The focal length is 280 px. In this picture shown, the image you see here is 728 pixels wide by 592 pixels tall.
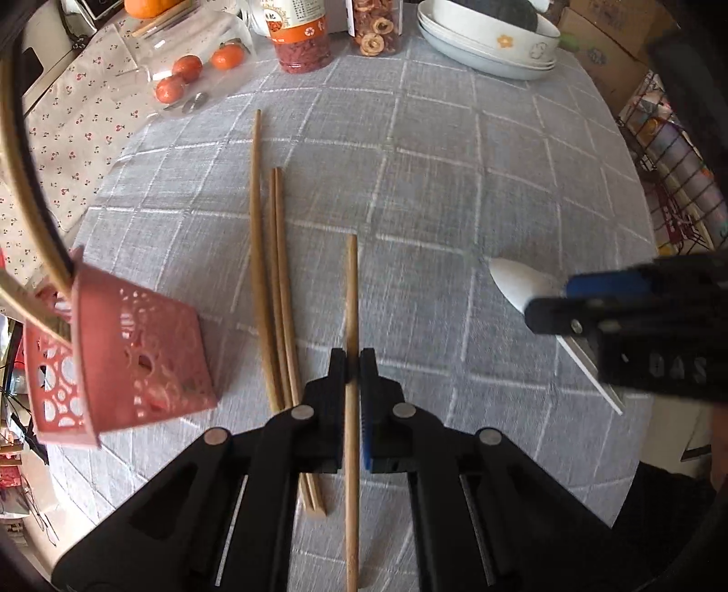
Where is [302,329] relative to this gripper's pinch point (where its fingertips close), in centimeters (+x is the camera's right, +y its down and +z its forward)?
(-2.8, -1.1, 2.6)

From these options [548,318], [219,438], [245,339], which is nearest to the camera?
[219,438]

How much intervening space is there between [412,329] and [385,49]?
0.914 feet

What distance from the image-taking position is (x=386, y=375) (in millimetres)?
147

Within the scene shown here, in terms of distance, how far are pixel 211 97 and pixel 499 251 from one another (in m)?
0.315

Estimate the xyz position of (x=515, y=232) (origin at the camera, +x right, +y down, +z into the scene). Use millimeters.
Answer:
(110, -37, 162)

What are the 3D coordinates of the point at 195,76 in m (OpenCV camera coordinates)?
(-0.195, -0.263, 0.233)

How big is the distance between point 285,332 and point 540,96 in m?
0.336

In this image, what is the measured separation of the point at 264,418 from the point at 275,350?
4.2 centimetres

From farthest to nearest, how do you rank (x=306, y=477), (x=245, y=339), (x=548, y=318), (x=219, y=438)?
(x=245, y=339), (x=306, y=477), (x=548, y=318), (x=219, y=438)

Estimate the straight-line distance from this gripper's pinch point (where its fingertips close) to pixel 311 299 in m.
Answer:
0.047

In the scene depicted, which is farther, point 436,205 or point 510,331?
point 436,205

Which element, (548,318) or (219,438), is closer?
(219,438)

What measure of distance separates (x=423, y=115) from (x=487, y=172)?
0.071 meters

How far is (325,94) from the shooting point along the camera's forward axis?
206 mm

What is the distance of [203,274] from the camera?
0.170 metres

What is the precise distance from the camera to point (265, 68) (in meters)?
0.230

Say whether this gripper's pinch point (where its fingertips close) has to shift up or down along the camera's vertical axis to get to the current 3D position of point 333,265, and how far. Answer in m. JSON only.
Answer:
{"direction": "up", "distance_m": 0.047}

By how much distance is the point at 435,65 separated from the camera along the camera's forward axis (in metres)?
0.213

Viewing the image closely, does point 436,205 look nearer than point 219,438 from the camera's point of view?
No

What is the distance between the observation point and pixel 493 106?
19.3 centimetres

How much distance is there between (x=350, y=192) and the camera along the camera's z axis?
17.7cm

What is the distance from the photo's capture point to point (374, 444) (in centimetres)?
7.0

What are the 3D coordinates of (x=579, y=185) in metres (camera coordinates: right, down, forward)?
(0.196, -0.087, 0.168)

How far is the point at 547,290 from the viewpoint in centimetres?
12.9

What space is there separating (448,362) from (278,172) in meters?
0.165

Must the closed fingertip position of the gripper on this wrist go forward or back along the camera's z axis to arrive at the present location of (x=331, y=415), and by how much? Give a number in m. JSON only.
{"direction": "back", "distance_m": 0.053}
